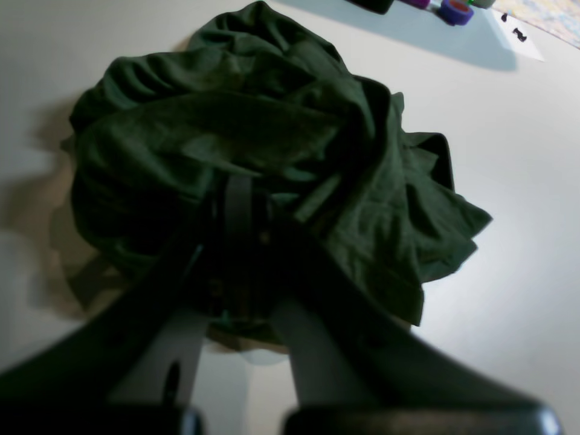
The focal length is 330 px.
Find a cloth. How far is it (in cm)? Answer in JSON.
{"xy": [251, 104], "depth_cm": 19.0}
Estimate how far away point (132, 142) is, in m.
0.188
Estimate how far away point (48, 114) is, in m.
0.254
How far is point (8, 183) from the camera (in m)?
0.217
